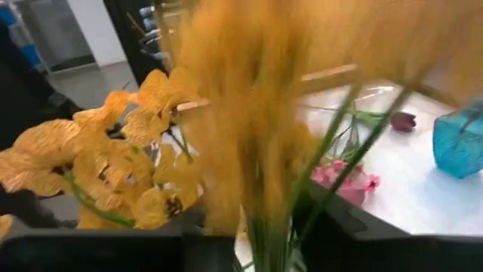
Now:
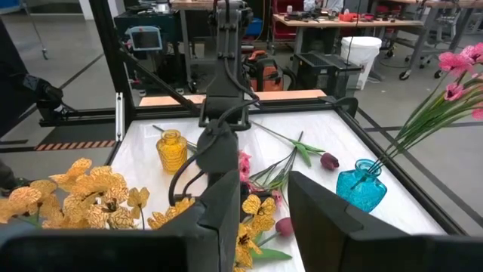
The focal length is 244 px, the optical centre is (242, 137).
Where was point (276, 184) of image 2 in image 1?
[350, 154]
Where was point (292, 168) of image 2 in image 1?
[359, 138]
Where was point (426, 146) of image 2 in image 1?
hidden
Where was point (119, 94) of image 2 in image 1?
hidden
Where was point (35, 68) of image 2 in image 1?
hidden
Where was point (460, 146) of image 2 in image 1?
out of view
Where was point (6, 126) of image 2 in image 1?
hidden
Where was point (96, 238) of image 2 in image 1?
on the gripper
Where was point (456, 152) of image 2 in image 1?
out of view
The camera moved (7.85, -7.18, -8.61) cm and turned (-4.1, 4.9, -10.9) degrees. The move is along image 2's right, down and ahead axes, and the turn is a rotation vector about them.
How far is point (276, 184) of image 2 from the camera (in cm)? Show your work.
Same point in image 1: (350, 154)
Lens distortion: small
Corrected for the turn = (350, 154) rotated by (4.1, -4.9, 10.9) degrees = (322, 154)
Disparity in x = 322 − 276 = 46 px
Pixels from centre = 322 − 242 = 80 px
Depth = (focal length × move right − pixels from centre × move ahead) ÷ disparity = (244 × 7.85 − 80 × (-8.61)) ÷ 46 = (1915.4 − (-688.8)) ÷ 46 = 2604.2 ÷ 46 = 56.6 cm
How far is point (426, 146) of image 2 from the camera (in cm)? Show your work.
Same point in image 1: hidden, so can't triangulate
Estimated depth ≈ 219.0 cm
